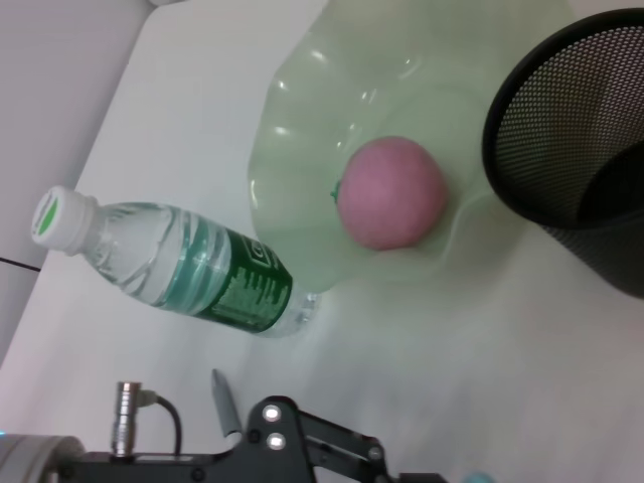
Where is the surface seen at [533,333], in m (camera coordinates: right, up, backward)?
(0.103, -0.045, -0.307)

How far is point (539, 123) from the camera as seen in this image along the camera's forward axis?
258 mm

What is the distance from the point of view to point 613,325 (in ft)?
0.93

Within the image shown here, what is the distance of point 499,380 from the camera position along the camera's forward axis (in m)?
0.31

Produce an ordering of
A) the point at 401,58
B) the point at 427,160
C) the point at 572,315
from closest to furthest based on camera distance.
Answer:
the point at 572,315
the point at 427,160
the point at 401,58

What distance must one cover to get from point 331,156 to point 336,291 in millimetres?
96

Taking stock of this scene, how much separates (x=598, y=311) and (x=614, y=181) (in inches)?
2.50

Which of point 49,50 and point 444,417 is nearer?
point 444,417

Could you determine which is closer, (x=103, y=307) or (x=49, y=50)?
(x=103, y=307)

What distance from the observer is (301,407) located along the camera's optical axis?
394mm

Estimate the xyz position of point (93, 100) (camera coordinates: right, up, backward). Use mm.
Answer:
(-289, 175, -754)

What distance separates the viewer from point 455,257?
1.154 ft

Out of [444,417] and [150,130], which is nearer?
[444,417]

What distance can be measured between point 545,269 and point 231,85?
1.212 feet

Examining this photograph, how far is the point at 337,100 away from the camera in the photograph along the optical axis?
1.402ft

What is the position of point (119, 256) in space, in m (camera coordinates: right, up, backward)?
(-0.112, -0.007, -0.328)

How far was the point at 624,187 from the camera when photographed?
293 mm

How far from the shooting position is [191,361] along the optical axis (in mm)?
484

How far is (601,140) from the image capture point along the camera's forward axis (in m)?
0.29

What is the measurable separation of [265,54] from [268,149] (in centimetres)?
17.2

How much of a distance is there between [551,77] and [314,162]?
20.6cm

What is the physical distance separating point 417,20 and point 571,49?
0.578 ft

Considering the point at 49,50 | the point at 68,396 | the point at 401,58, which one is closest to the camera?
the point at 401,58
